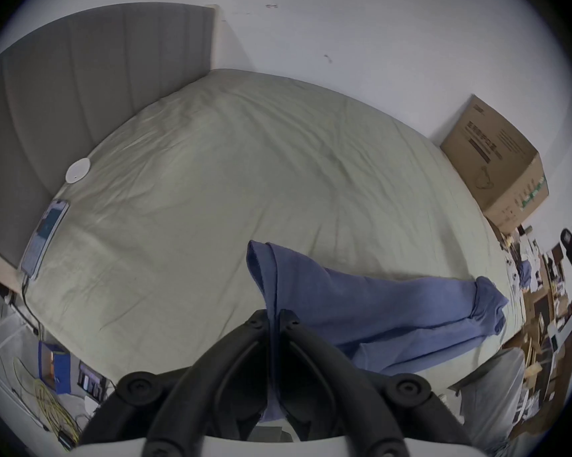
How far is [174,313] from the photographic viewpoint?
0.541 feet

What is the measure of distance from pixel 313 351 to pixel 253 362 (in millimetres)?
27

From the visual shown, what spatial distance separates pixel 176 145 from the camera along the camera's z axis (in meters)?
0.307

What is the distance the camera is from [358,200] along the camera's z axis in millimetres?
335

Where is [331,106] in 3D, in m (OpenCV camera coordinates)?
(0.178, -0.467, 0.619)

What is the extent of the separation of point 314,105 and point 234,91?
0.918 feet

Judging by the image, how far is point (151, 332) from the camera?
14.6 cm

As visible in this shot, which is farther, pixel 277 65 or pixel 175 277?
pixel 277 65

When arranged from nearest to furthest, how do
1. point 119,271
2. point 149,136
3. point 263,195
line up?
point 119,271 < point 263,195 < point 149,136

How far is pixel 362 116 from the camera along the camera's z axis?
661mm

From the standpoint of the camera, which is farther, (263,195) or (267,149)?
(267,149)

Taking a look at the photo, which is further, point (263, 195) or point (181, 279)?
point (263, 195)

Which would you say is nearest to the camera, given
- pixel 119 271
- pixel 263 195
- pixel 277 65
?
pixel 119 271

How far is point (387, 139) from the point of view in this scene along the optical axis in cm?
58.0

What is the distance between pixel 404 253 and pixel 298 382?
309 mm

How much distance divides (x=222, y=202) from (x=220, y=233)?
2.03 inches

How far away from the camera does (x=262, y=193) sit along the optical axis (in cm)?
28.7

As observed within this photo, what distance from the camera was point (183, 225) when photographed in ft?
0.739

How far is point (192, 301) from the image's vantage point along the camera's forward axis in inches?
7.02

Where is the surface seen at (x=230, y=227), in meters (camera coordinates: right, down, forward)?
(-0.072, -0.002, 0.242)

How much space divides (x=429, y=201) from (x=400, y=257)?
0.281m

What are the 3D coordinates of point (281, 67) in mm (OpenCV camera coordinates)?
(-8, -847, 759)

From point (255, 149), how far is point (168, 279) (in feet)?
0.902
